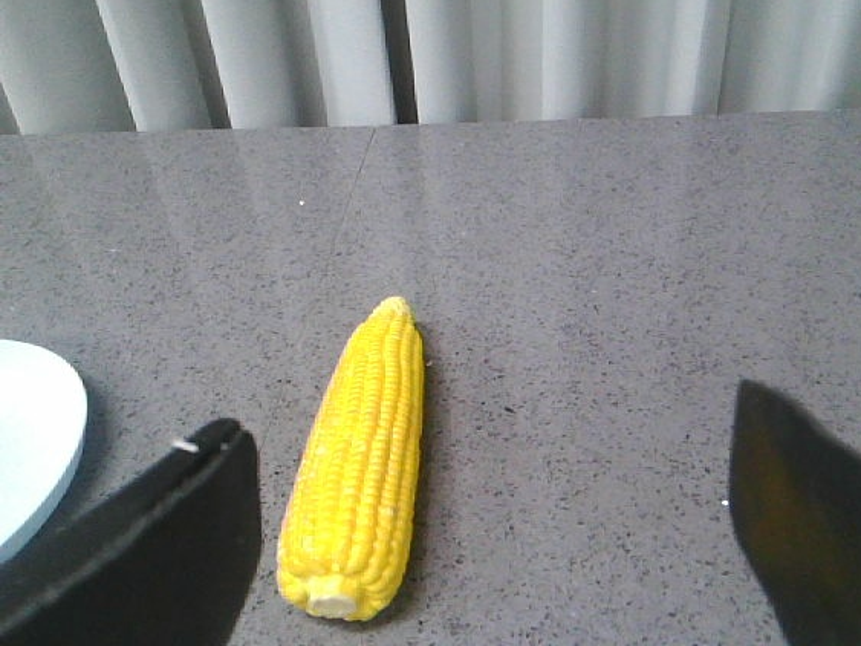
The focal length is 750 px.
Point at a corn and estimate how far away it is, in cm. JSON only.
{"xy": [344, 539], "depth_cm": 28.0}
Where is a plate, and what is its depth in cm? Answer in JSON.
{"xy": [42, 392], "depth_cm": 39.7}
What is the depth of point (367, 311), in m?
0.46
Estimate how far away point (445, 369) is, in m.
0.42
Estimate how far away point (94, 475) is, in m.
0.37
